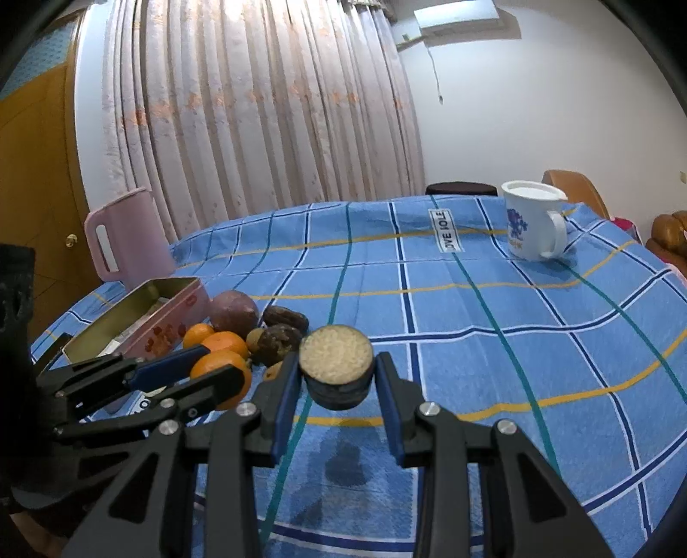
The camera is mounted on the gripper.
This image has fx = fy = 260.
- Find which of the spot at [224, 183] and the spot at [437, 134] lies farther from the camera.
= spot at [437, 134]
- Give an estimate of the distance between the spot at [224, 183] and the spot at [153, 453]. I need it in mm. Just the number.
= 1332
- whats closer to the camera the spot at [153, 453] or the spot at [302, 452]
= spot at [153, 453]
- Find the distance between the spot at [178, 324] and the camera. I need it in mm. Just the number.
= 263
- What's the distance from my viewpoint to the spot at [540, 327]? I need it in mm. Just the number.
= 177
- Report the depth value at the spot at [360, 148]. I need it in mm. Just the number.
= 1714
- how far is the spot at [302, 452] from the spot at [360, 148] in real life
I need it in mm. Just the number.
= 1971
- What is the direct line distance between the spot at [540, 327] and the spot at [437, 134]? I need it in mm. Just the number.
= 2590
